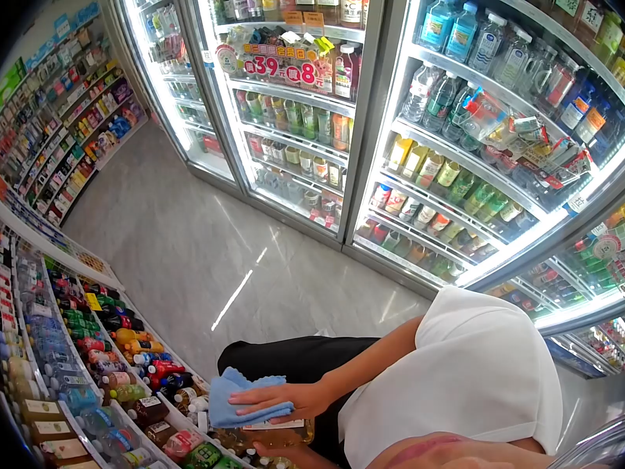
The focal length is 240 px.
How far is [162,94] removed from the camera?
3.648 feet

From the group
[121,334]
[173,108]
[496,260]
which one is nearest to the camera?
[496,260]

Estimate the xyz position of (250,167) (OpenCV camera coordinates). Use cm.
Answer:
(-36.4, -39.3, 134.1)

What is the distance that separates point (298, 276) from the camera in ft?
4.588

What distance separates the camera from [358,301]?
1334 millimetres

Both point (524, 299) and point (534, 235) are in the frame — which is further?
point (524, 299)

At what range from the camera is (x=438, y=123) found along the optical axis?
2.014 feet

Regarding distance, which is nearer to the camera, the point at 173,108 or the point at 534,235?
the point at 534,235

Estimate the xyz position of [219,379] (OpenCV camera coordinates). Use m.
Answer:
(-0.183, 0.274, 0.372)

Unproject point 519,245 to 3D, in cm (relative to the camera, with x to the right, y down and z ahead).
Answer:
(75.8, 3.8, 63.6)

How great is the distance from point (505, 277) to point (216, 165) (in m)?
1.956

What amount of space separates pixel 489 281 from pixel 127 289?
2.172m

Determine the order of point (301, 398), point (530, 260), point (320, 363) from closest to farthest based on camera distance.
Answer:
point (301, 398), point (320, 363), point (530, 260)

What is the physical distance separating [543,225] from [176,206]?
208.1 centimetres

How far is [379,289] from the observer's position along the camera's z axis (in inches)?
53.38

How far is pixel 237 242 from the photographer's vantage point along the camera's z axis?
1.456 metres

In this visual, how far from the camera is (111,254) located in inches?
57.18

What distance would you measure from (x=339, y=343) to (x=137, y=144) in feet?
8.639

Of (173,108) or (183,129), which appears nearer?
(173,108)

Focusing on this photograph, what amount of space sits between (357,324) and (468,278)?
0.636 meters

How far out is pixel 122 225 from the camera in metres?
1.587

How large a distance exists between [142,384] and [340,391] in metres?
0.870

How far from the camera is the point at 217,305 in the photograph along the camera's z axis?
4.373ft
